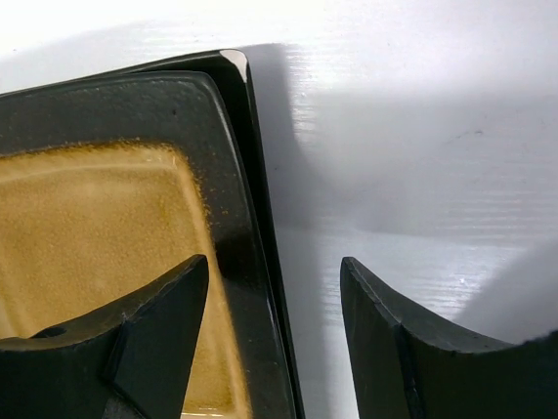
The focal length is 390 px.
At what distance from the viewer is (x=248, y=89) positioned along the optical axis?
0.132m

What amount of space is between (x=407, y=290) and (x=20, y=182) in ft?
0.603

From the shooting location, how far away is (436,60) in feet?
0.450

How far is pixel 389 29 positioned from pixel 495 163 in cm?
6.4

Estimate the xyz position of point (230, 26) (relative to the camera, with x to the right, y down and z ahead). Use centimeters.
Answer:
(-1.9, -7.3, 15.3)

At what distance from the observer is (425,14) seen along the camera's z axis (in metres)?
0.134

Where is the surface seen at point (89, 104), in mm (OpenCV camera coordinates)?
(-70, -39, 143)

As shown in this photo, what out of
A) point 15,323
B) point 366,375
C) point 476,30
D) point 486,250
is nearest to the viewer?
point 366,375

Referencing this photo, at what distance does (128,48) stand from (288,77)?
0.239 ft

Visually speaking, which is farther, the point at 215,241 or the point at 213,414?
the point at 213,414

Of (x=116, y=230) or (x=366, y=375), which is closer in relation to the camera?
(x=366, y=375)

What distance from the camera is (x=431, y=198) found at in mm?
152

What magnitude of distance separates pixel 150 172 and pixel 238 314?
0.223ft

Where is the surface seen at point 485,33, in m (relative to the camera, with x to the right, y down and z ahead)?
(0.071, -0.061, 0.131)

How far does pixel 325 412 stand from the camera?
0.199 m

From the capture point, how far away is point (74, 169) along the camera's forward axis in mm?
168

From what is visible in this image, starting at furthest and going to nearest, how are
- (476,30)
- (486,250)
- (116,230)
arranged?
1. (116,230)
2. (486,250)
3. (476,30)

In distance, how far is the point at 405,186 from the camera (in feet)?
0.503

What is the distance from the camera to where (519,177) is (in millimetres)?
141

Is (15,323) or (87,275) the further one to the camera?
(15,323)

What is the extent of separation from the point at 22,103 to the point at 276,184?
0.343 feet

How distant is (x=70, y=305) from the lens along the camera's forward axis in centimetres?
19.8

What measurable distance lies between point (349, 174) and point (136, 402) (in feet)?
0.368
